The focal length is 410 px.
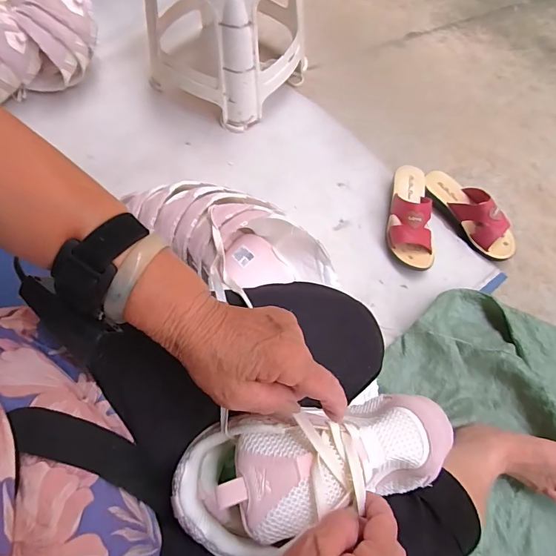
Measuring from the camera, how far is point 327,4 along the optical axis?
112.9cm

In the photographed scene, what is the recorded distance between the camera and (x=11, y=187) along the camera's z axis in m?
0.238

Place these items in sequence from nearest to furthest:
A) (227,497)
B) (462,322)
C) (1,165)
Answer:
(1,165)
(227,497)
(462,322)

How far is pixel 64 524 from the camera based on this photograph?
0.740ft

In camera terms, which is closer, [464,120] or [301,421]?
[301,421]

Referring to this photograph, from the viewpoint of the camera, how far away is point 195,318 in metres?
0.264

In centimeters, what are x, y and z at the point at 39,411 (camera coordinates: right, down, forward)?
(-14.4, 8.1, 25.0)

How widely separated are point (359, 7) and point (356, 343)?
1.116 m

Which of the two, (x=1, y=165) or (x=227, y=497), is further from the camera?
(x=227, y=497)

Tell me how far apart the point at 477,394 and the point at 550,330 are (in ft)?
0.656

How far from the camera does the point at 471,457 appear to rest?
1.788 ft

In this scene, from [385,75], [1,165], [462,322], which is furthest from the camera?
[385,75]

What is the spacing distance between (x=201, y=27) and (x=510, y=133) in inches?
31.16

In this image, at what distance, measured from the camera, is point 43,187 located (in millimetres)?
246

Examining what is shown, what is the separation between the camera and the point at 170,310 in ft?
0.855

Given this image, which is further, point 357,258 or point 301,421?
point 357,258

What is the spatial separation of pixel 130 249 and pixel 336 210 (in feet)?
2.076

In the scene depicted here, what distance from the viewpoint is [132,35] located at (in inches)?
38.79

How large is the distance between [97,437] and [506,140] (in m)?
1.005

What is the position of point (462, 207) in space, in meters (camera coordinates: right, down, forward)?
(0.365, -0.140, 0.815)

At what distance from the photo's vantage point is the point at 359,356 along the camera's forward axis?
0.377 m

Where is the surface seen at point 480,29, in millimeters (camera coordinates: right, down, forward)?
(540, -663, 1102)

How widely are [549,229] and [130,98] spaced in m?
0.968
